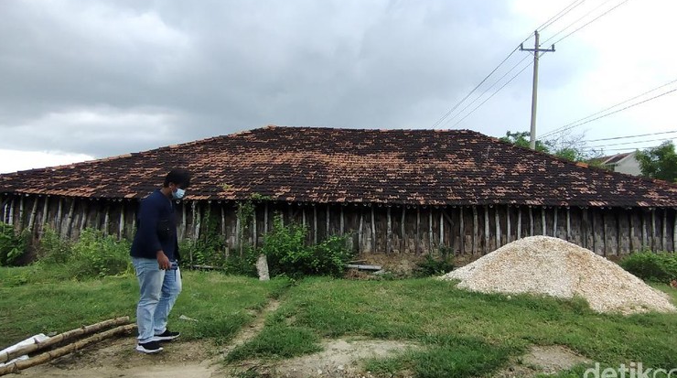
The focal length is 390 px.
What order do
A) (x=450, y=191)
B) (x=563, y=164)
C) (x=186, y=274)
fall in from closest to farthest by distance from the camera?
(x=186, y=274) < (x=450, y=191) < (x=563, y=164)

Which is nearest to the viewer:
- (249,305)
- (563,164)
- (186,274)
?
(249,305)

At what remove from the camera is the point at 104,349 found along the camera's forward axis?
16.0ft

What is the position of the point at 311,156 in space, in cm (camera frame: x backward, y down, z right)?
(-1431, -122, -100)

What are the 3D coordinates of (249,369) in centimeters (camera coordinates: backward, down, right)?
(-430, 198, -98)

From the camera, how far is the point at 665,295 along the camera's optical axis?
26.3 feet

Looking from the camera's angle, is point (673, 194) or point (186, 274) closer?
point (186, 274)

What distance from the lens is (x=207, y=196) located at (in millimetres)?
11192

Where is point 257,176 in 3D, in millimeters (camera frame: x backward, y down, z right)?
(-12425, -413, -2592)

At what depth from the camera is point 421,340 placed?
5.17m

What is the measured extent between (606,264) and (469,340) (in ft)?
16.8

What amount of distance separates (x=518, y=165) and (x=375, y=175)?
5.18m

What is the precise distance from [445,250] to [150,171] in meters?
9.97

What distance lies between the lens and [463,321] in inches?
234

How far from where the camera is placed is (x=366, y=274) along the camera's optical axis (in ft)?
35.4

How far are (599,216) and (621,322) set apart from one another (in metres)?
6.46

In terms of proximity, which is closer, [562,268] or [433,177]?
[562,268]

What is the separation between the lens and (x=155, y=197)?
4655mm

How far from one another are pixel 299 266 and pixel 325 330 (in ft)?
16.4

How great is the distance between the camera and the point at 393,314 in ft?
20.8

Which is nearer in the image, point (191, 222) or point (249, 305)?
point (249, 305)

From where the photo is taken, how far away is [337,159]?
45.9ft

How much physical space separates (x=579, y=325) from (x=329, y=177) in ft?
26.3
